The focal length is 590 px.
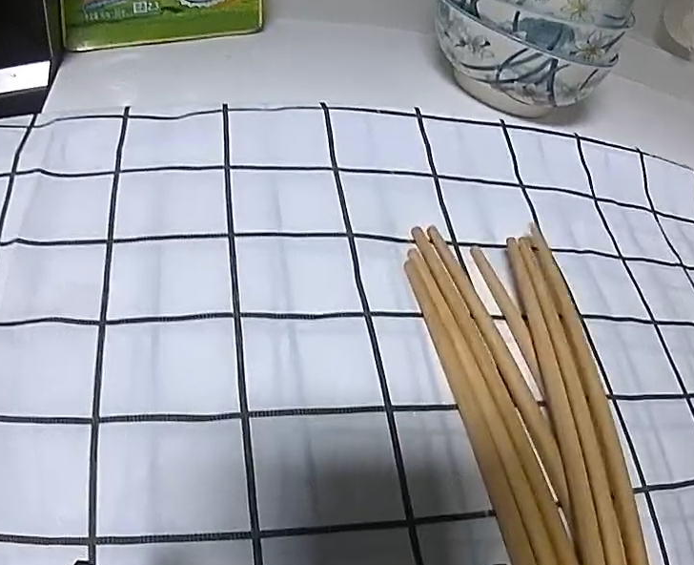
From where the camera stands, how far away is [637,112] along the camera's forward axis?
42.1 centimetres

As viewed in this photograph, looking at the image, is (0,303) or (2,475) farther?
(0,303)

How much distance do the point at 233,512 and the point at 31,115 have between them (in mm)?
221

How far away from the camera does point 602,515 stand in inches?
6.82

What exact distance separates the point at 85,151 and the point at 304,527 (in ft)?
0.617

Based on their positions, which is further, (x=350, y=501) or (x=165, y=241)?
(x=165, y=241)

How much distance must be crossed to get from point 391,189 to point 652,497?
0.553ft

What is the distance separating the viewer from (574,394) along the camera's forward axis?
0.206 m

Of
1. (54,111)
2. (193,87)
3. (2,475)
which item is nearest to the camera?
(2,475)

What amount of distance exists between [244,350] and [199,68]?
0.685 ft

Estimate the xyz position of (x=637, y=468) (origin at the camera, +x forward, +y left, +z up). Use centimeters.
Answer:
(19.4, -11.2, -6.4)

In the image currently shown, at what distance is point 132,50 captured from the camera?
33.5 centimetres

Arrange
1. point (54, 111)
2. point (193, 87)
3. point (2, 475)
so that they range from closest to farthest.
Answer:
1. point (2, 475)
2. point (54, 111)
3. point (193, 87)

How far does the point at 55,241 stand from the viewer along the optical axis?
0.684 feet

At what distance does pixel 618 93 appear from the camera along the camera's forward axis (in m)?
0.436

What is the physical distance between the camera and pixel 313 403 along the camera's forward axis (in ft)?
0.611

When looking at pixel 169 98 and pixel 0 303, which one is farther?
pixel 169 98

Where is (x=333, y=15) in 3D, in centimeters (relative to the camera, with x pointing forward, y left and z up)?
(39.4, 0.6, 19.6)

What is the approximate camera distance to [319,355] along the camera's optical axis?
19.9 centimetres

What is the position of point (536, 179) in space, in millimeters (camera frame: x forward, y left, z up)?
(291, -97, 56)

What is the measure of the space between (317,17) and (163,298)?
279 mm

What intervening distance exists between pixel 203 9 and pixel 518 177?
0.711 ft

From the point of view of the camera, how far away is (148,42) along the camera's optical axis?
0.339 metres
